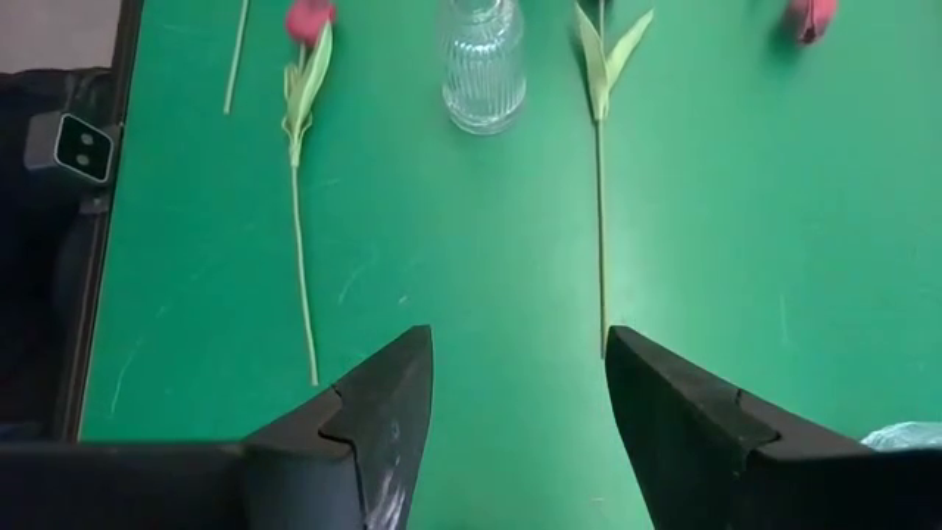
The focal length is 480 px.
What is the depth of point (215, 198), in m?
0.383
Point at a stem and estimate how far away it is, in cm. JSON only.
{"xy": [296, 196], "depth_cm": 37.7}
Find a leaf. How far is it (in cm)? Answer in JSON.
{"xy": [626, 44], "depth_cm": 38.3}
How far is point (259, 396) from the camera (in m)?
0.340
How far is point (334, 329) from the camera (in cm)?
34.9
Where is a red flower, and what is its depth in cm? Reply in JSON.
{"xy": [299, 28], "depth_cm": 38.4}
